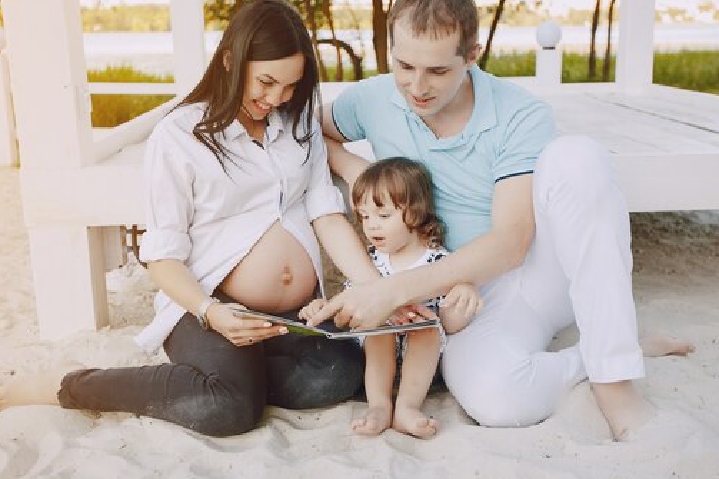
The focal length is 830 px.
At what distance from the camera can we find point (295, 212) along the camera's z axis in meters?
2.28

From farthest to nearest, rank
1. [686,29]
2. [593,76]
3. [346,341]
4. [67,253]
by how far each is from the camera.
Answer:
[686,29] → [593,76] → [67,253] → [346,341]

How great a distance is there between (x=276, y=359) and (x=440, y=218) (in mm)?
587

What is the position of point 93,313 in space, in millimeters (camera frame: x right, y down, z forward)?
(-895, 250, 2822)

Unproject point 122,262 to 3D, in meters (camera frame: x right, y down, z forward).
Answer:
(-0.84, 0.08, 2.97)

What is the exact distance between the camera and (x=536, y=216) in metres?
2.09

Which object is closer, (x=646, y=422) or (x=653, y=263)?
(x=646, y=422)

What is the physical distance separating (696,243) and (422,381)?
2.46 metres

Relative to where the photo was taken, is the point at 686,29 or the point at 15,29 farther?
the point at 686,29

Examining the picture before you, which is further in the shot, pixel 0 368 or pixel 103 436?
pixel 0 368

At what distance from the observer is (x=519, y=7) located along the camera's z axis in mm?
8080

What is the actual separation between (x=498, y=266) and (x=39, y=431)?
3.98ft

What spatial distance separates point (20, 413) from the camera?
216 centimetres

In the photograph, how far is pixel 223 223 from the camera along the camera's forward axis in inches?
86.8

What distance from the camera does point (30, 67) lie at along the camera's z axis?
2553mm

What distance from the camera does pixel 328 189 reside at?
7.67 ft

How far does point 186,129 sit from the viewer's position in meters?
2.12

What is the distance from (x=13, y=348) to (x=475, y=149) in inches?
65.8

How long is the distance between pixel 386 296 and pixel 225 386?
0.45 m

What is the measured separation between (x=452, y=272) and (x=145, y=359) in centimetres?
112

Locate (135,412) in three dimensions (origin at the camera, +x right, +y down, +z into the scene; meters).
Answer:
(-0.57, 0.44, 2.12)

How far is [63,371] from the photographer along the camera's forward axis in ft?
7.30

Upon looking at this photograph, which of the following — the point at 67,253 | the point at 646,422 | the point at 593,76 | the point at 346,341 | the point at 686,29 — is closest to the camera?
the point at 646,422
